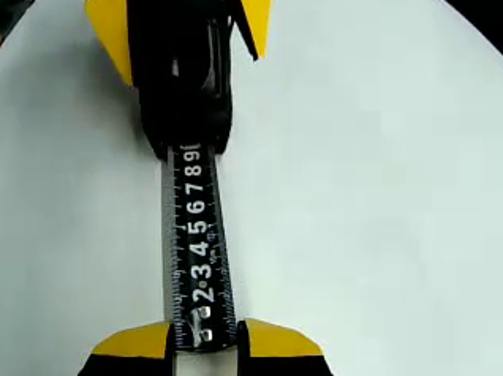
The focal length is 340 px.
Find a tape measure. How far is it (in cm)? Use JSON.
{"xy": [192, 206], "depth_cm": 14.7}
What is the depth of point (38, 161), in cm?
18.1
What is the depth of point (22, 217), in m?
0.157
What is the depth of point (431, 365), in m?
0.106
